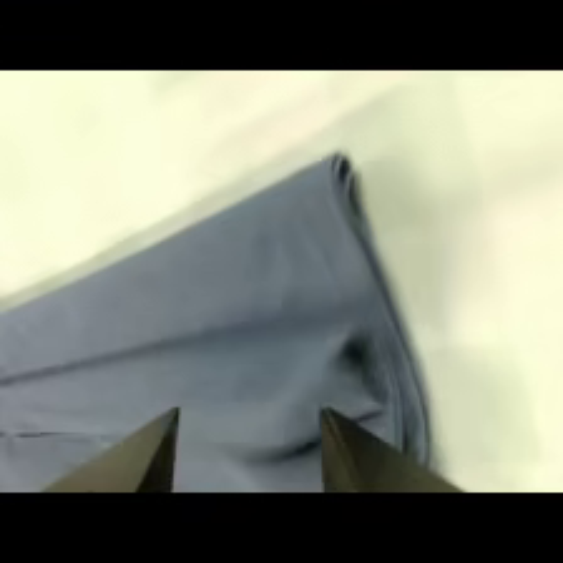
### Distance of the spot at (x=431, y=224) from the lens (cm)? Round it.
18 centimeters

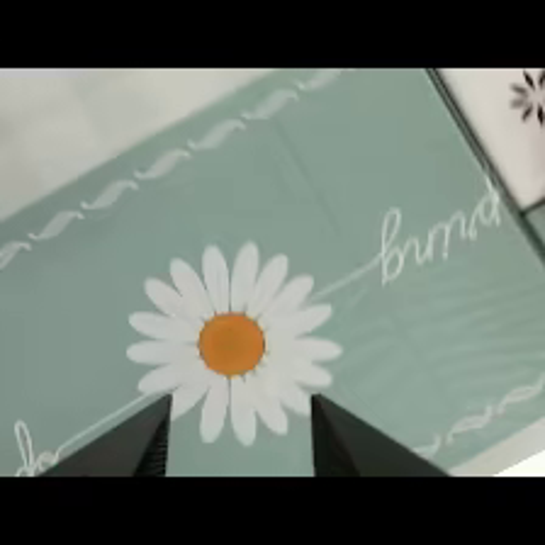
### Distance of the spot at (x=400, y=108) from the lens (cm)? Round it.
34 centimeters

